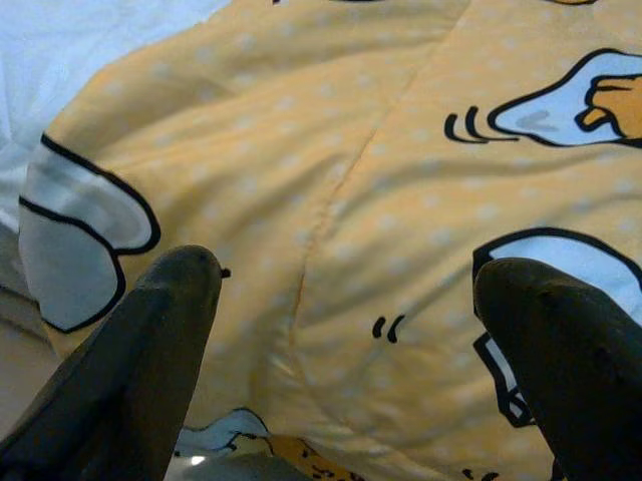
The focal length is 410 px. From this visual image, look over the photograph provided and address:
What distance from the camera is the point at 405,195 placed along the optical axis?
0.238 m

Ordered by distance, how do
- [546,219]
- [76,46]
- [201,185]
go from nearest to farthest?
[546,219], [201,185], [76,46]

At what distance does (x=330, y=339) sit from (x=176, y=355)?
18.0 cm

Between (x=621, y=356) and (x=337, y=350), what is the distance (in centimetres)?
19.4

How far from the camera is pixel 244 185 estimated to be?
249 millimetres

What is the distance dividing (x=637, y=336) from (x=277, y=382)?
0.776 feet

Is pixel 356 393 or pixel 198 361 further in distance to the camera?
pixel 356 393

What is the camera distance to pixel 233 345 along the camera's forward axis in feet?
0.844

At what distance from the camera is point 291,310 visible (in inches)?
9.67

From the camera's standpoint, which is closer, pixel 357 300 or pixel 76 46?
pixel 357 300

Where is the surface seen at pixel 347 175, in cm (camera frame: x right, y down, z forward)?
(1.8, -3.8, 24.9)

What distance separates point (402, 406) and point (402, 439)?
0.98 inches

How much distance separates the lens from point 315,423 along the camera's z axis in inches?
10.72

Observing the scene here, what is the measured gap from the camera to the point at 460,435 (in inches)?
8.77

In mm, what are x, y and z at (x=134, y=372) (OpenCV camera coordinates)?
(-27, 20, 61)

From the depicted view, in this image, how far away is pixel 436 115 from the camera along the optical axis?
0.265 m

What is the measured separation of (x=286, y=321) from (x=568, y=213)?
0.546 feet

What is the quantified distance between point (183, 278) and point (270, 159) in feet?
0.593

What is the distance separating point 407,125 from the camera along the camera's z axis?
0.859 ft

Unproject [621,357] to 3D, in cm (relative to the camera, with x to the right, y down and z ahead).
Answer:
(4.6, 1.8, 6.2)

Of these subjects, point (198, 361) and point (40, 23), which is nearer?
point (198, 361)

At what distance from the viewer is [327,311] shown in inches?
9.54

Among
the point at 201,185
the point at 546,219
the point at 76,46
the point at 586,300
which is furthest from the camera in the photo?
the point at 76,46
